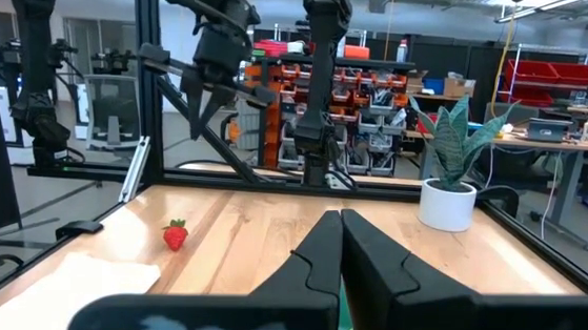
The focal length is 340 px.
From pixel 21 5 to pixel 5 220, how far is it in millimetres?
2146

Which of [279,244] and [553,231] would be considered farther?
[553,231]

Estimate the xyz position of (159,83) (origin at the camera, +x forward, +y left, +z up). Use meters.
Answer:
(0.704, 0.275, 0.167)

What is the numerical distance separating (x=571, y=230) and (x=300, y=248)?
357.5 centimetres

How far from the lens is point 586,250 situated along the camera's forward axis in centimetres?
240.6

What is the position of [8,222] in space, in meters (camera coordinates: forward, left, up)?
(2.260, 1.857, -0.374)

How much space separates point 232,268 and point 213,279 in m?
0.034

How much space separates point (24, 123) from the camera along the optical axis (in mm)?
738

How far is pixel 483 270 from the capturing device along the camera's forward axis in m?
0.480

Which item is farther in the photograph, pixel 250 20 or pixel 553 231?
pixel 553 231

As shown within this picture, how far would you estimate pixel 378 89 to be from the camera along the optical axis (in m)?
2.246

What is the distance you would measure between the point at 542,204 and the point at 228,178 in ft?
11.309

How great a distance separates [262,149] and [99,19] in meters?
3.275

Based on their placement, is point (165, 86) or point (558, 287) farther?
point (165, 86)

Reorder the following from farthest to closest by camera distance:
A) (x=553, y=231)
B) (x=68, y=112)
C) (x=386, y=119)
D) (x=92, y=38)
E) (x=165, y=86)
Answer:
(x=92, y=38), (x=68, y=112), (x=553, y=231), (x=386, y=119), (x=165, y=86)

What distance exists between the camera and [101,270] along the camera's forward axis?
0.419 meters

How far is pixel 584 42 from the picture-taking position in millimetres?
4308

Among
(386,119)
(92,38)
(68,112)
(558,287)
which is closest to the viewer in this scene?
(558,287)

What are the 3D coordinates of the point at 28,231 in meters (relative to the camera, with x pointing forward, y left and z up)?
(2.226, 1.705, -0.431)

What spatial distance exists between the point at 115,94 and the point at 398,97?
102.80 inches

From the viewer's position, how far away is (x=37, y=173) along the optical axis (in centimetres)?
77.7

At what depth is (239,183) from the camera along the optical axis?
0.754m

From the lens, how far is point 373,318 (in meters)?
0.068
